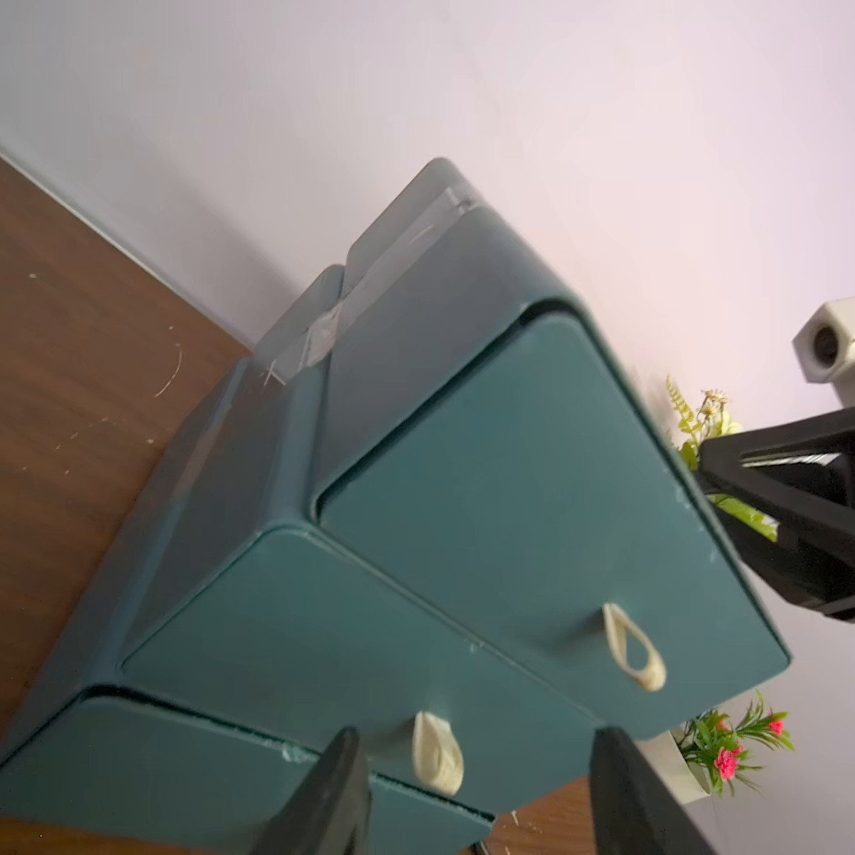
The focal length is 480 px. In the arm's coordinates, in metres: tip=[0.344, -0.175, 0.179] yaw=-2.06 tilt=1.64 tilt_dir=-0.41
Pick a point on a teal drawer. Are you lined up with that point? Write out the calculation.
Teal drawer: at (298, 651)
Spot straight below the gripper: below the picture
Gap right in the picture ≈ -0.022 m
Gap up in the picture ≈ 0.036 m
Picture right, in the arm's axes = (cos(yaw), sin(yaw)) = (cos(-2.06), sin(-2.06)) = (-0.470, -0.883)
Picture up, in the arm's axes = (-sin(yaw), cos(yaw)) = (0.883, -0.470)
Move = gap right * picture right + gap up * picture up = -0.022 * (-0.470, -0.883) + 0.036 * (0.883, -0.470) = (0.042, 0.003) m
Target = tip + move = (0.344, -0.175) + (0.042, 0.003) = (0.386, -0.172) m
Distance to move = sqrt(0.042^2 + 0.003^2) = 0.042 m
Lined up (within 0.02 m)? 0.042 >= 0.02, so no
